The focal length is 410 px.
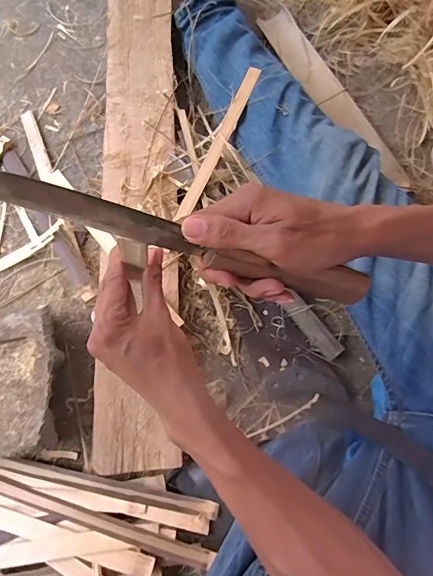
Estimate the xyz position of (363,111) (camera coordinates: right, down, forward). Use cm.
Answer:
(27.4, -33.3, 74.8)

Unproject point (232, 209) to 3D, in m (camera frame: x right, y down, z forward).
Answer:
(0.011, -0.056, 0.287)

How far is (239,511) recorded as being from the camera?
0.32 m

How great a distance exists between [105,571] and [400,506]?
0.42 metres

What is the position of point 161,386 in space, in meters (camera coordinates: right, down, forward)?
(-0.044, 0.076, 0.341)

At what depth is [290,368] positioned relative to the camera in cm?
66.0

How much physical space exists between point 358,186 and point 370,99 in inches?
13.32

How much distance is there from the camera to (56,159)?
0.75 m

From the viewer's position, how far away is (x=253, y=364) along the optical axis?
674mm

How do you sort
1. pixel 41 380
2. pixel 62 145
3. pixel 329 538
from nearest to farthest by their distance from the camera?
pixel 329 538, pixel 41 380, pixel 62 145

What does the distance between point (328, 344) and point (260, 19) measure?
647 millimetres

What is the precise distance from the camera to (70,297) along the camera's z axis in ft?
2.31

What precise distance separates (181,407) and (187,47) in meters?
0.69

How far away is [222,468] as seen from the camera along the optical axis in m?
0.33

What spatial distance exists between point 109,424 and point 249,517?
1.134 ft

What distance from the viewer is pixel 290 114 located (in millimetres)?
627

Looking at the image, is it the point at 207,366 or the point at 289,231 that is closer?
the point at 289,231

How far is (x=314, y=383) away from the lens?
65.2cm

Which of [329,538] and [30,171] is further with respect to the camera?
[30,171]

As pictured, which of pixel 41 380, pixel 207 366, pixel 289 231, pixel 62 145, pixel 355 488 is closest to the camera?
pixel 289 231

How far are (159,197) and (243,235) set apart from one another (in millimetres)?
424

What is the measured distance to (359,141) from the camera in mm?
559

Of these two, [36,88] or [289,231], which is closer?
[289,231]
